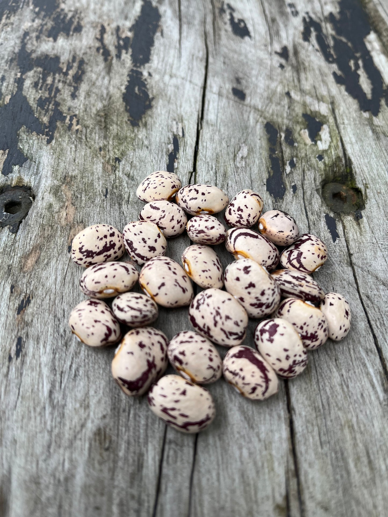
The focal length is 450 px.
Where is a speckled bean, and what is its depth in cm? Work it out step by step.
Position in the image: (181, 403)
Endpoints: (151, 388), (212, 420)
Span in pixels = √((212 − 151)² + (420 − 388)²) = 69 px
Real span ≈ 1.4 cm
Depth = focal length × real span ÷ span in pixels = 450 × 1.4 ÷ 69 = 9.1 cm
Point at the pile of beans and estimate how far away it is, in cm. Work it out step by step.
Position in the image: (211, 307)
Endpoints: (81, 285), (350, 314)
Span in pixels = √((350 − 81)² + (314 − 285)²) = 271 px
Real span ≈ 6.4 cm
Depth = focal length × real span ÷ span in pixels = 450 × 6.4 ÷ 271 = 10.6 cm
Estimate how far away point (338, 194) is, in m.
0.14
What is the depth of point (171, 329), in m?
0.11
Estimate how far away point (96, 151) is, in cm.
14.4
